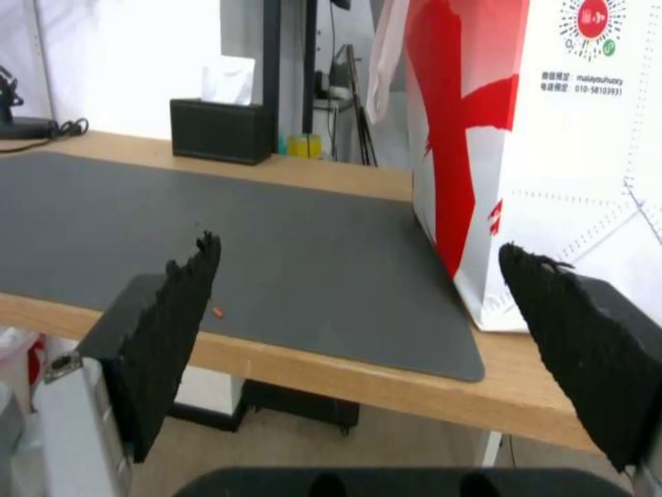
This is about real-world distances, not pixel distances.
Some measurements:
Compute the norm of the vector from point x=406, y=433 to point x=199, y=439.

80.0 centimetres

Is it point x=406, y=433 or point x=515, y=67 that's closer to the camera?

Point x=515, y=67

What's the depth to point x=194, y=313?

10.8 centimetres

